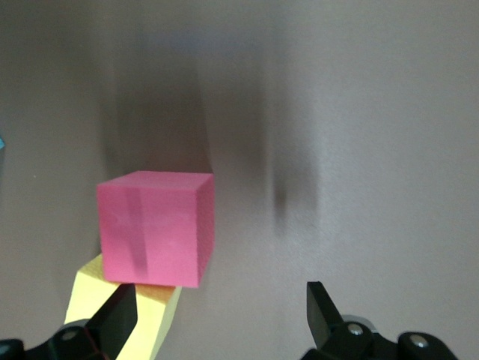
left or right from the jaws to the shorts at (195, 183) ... Shorts not visible.
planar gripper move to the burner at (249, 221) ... Not in the image.
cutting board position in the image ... No cutting board visible.
